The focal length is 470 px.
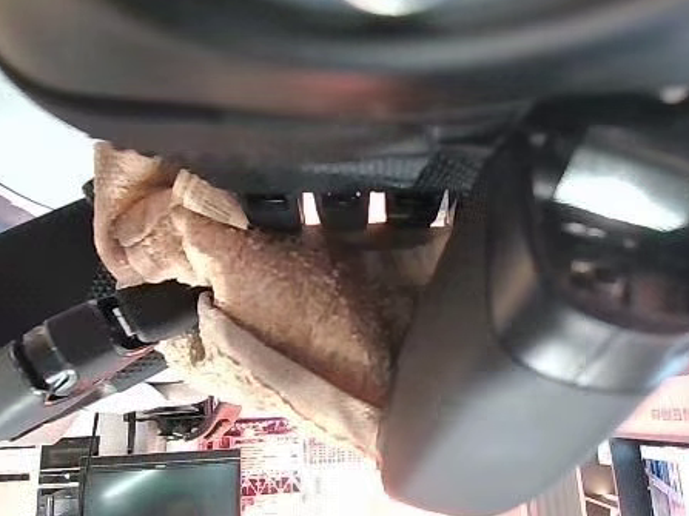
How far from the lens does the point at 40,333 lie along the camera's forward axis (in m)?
0.174

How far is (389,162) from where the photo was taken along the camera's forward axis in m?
0.071

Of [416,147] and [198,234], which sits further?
[198,234]

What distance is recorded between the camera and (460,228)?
73mm

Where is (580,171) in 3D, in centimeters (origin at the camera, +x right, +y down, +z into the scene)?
(2.8, -1.0, 5.6)

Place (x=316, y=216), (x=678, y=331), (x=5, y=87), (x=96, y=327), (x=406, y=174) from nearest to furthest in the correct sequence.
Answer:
1. (x=678, y=331)
2. (x=406, y=174)
3. (x=316, y=216)
4. (x=96, y=327)
5. (x=5, y=87)

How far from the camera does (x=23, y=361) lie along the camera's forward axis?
6.66 inches

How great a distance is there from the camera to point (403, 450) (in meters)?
0.088

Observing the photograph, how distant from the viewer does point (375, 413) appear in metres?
0.115

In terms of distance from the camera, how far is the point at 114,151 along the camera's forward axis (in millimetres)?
165

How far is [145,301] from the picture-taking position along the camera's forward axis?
19.0cm

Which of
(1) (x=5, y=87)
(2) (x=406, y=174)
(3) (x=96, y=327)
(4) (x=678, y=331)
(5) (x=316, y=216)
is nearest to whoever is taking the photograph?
(4) (x=678, y=331)

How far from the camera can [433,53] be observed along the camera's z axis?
5.2cm

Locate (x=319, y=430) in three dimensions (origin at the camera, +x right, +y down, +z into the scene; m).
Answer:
(-0.007, 0.048, 0.125)

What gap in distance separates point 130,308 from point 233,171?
133 mm

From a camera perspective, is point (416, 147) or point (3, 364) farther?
point (3, 364)

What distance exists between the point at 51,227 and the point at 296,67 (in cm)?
22.4

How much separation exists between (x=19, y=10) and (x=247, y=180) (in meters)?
0.037

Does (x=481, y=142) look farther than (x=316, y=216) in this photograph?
No

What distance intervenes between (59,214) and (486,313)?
0.233m

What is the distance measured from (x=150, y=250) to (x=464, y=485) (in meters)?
0.135

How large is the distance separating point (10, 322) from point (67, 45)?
8.54 inches

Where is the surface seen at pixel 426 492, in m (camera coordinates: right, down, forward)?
(0.017, 0.048, 0.089)
